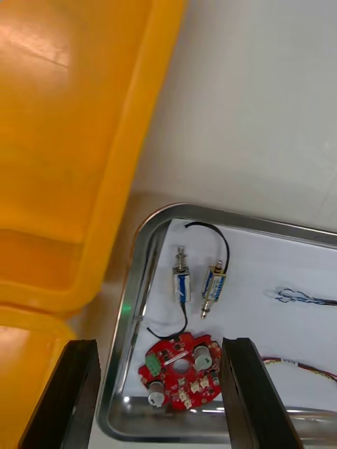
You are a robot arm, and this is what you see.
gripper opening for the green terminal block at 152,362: 1.3 cm
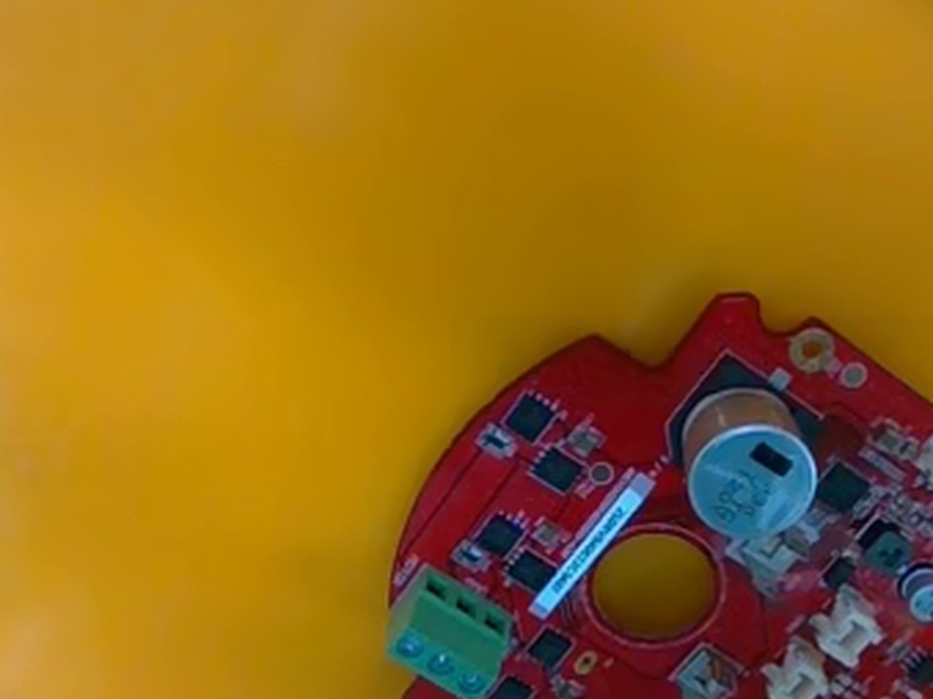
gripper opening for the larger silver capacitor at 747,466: 1.5 cm
